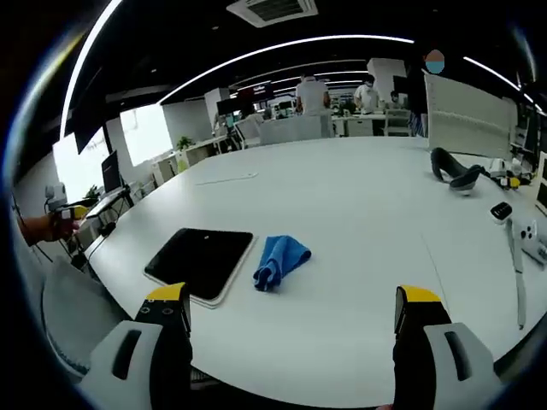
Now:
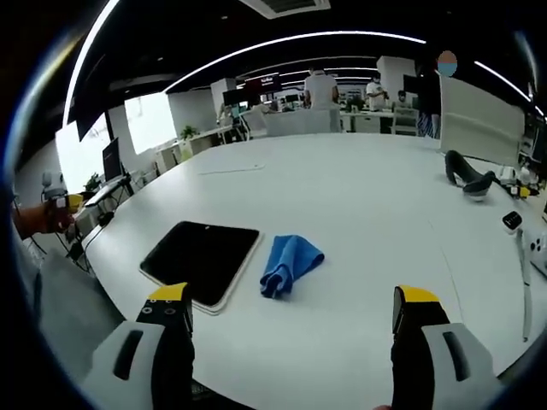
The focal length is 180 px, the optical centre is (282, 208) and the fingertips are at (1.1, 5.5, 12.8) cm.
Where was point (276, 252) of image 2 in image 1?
[267, 250]
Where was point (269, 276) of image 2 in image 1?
[260, 270]
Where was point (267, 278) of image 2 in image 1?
[259, 272]
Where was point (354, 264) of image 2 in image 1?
[340, 260]
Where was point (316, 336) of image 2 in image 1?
[305, 324]
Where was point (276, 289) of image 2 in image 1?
[267, 282]
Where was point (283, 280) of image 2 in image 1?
[272, 273]
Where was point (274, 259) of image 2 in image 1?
[265, 256]
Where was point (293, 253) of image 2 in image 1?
[282, 250]
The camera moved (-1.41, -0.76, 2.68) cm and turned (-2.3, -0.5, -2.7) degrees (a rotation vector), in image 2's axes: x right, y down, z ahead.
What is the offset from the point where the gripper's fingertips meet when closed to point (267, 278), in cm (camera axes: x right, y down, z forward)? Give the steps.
Same point in image 1: (259, 272)
Lens distortion: small
Without the rotation = (259, 272) rotated by (2.3, 0.5, 2.7) degrees = (258, 263)
Parallax in y = 263 - 278 = -15 px
Pixels from centre = 263 - 208 = 55 px
Depth = (focal length * move down - pixels from centre * move ahead) / parallax = (180 * (-0.76) - 55 * 2.68) / (-15) = (-136.8 - 147.4) / (-15) = -284.2 / (-15) = 18.9 cm
Right of the camera: about -1.6 cm
Down from the camera: about 7.8 cm
Offset = (right, down, depth) - fingertips = (-1.6, 7.8, 18.9) - (1.1, 5.5, 12.8) = (-2.7, 2.3, 6.1) cm
Would closing now pinch that exact spot? no
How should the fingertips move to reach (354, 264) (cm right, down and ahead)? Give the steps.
Same point in image 1: (340, 260)
Lens distortion: too large to triangulate
Estimated depth: about 22.7 cm
Right of the camera: about 9.9 cm
Down from the camera: about 7.7 cm
Offset = (right, down, depth) - fingertips = (9.9, 7.7, 22.7) - (1.1, 5.5, 12.8) = (8.8, 2.2, 9.9) cm
Would closing now pinch that exact spot? no
